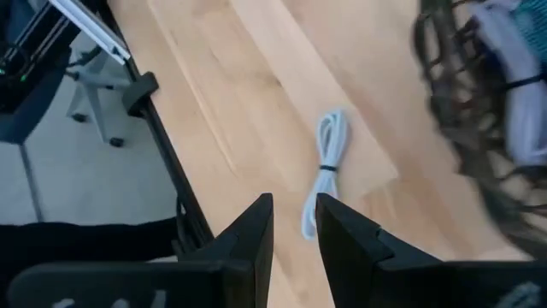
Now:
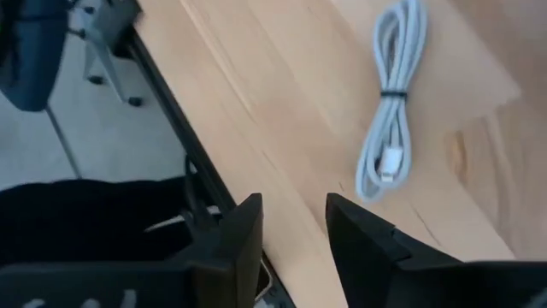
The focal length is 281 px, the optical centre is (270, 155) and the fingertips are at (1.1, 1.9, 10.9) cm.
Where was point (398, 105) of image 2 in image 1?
[331, 175]
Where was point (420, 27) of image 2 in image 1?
[343, 128]
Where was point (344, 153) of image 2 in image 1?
[295, 204]
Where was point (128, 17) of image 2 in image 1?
[147, 91]
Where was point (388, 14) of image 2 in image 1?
[325, 119]
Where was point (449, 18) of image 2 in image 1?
[361, 126]
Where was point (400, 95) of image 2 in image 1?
[332, 169]
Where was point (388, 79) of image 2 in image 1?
[325, 158]
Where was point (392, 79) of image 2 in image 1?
[327, 157]
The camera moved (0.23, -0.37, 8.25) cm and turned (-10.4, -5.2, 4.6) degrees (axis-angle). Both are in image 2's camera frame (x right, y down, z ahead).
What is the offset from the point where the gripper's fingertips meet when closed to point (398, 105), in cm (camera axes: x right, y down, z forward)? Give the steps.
Same point in image 1: (331, 175)
Lens distortion: small
With the camera's turn undone = (331, 175) rotated by (10.4, 5.2, -4.6) degrees = (358, 118)
Disparity in x = 358 - 398 = -40 px
Pixels from centre = 358 - 270 = 88 px
Depth = (focal length * move right - pixels from centre * move ahead) / disparity = (281 * 0.23 - 88 * 8.25) / (-40) = (64.63 - 726) / (-40) = -661.37 / (-40) = 16.5 cm
Right of the camera = (x - centre x) * depth / focal length = (398 - 270) * 16.5 / 281 = 7.5 cm
Down from the camera = (y - centre y) * depth / focal length = (105 - 155) * 16.5 / 281 = -2.9 cm
From the fingertips = (right, down, depth) - fingertips = (7.5, -2.9, 16.5) - (1.1, 1.9, 10.9) = (6.4, -4.8, 5.6) cm
Between the fingers? no
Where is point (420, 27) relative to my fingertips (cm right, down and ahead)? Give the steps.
Same point in image 1: (343, 128)
Lens distortion: small
With the camera's turn undone = (343, 128) rotated by (10.4, 5.2, -4.6) degrees = (370, 66)
Disparity in x = 370 - 420 = -50 px
Pixels from centre = 370 - 270 = 100 px
Depth = (focal length * move right - pixels from centre * move ahead) / disparity = (281 * 0.23 - 100 * 8.25) / (-50) = (64.63 - 825) / (-50) = -760.37 / (-50) = 15.2 cm
Right of the camera = (x - centre x) * depth / focal length = (420 - 270) * 15.2 / 281 = 8.1 cm
Down from the camera = (y - centre y) * depth / focal length = (27 - 155) * 15.2 / 281 = -6.9 cm
From the fingertips = (right, down, depth) - fingertips = (8.1, -6.9, 15.2) - (1.1, 1.9, 10.9) = (7.0, -8.8, 4.3) cm
Between the fingers? no
